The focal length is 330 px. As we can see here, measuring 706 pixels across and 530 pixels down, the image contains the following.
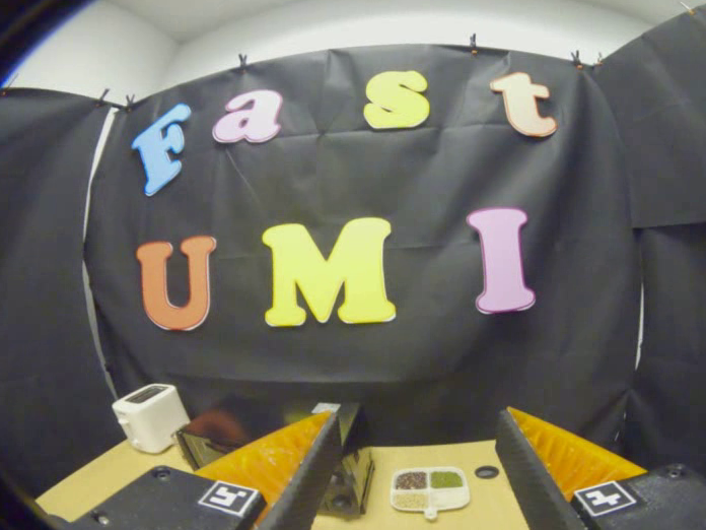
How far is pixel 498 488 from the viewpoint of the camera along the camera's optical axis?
1.500 ft

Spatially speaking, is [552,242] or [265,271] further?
[265,271]

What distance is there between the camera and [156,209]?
38.02 inches

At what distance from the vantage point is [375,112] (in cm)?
88.5

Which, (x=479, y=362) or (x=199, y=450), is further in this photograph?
(x=479, y=362)

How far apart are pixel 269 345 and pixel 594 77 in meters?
1.48

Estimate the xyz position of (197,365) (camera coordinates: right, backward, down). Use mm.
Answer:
(-503, -888, 334)

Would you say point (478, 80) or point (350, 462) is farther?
point (478, 80)

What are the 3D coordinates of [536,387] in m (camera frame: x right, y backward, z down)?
(0.485, -0.726, 0.382)

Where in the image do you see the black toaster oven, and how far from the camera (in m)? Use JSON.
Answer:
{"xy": [346, 470], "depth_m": 0.428}

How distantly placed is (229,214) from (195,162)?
283 mm

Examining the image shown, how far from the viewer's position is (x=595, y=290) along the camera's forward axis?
0.70 m

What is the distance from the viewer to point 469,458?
601 millimetres

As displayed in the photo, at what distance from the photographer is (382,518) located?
0.43m

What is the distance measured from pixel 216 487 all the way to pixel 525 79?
1.21m

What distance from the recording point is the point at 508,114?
2.610 ft

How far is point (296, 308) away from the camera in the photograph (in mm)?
877

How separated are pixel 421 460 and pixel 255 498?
751 millimetres
